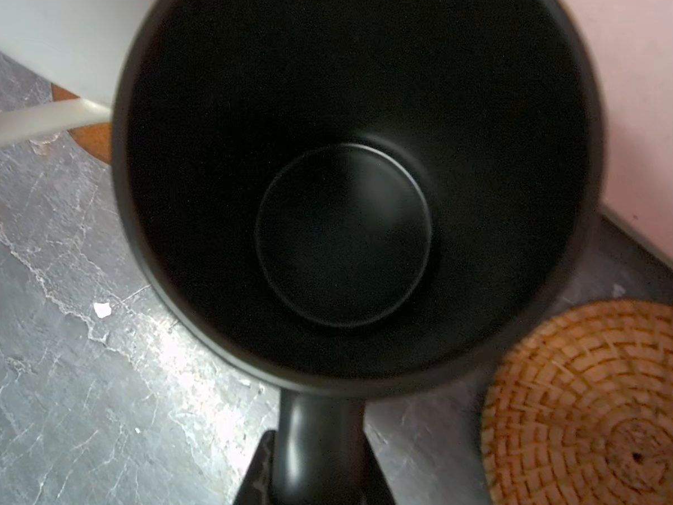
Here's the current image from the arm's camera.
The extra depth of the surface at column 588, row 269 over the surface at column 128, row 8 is 76 mm.
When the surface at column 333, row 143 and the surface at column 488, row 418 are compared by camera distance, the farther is the surface at column 488, row 418.
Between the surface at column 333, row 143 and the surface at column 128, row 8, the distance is 66 mm.
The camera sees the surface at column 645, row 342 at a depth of 151 mm.
